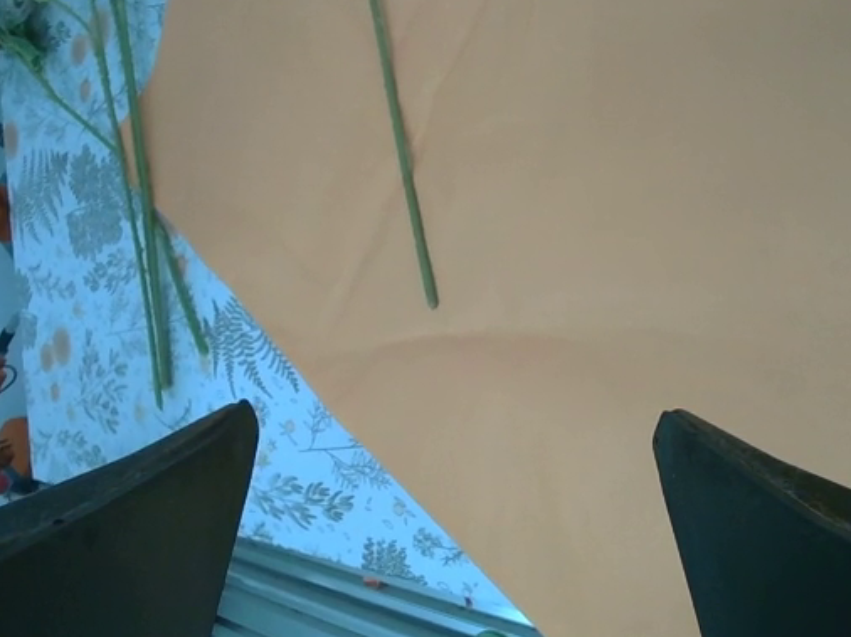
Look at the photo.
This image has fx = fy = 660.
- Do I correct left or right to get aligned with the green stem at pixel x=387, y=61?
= left
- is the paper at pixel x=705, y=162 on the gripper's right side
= Yes.
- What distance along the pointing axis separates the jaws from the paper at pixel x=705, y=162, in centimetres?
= 15.7
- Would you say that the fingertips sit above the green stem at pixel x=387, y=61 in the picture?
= No.
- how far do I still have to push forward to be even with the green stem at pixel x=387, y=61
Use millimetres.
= 284
